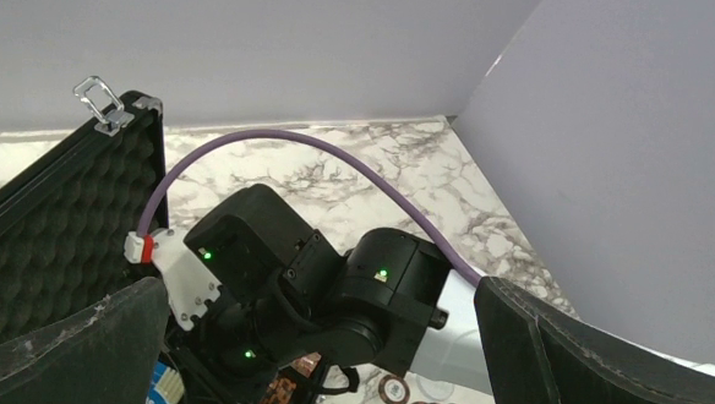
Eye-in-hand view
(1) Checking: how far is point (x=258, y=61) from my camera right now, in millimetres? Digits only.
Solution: 710
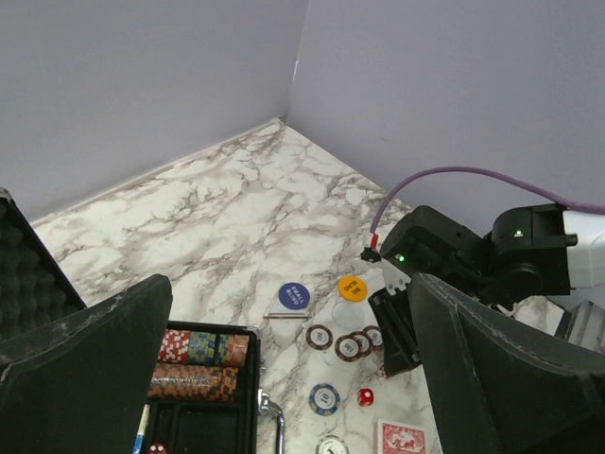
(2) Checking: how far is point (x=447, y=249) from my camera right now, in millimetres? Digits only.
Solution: 392
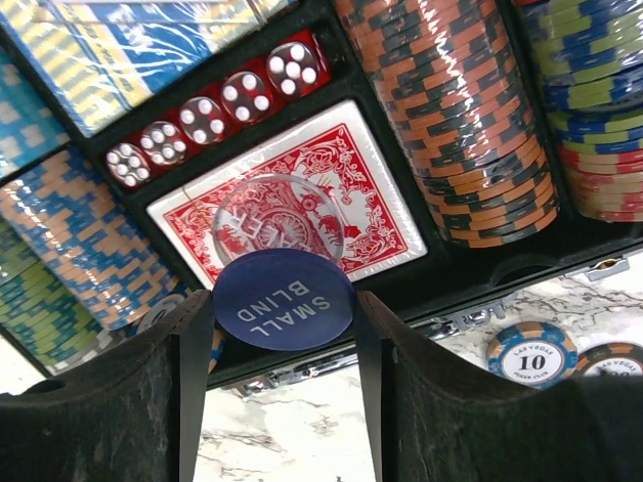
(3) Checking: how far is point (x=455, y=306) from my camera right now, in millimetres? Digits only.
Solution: 164
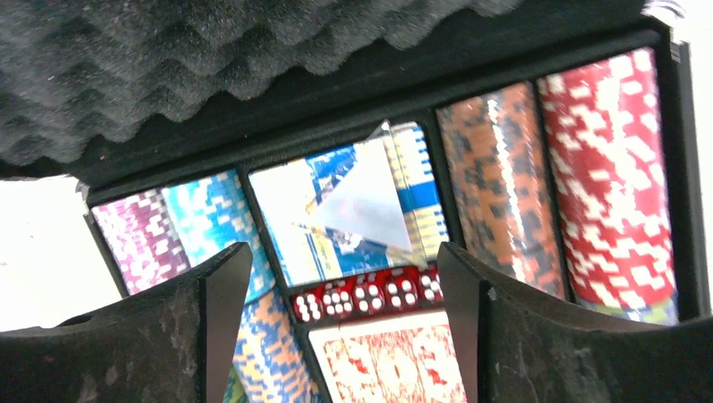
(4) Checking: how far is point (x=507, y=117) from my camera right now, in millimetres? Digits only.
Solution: 142
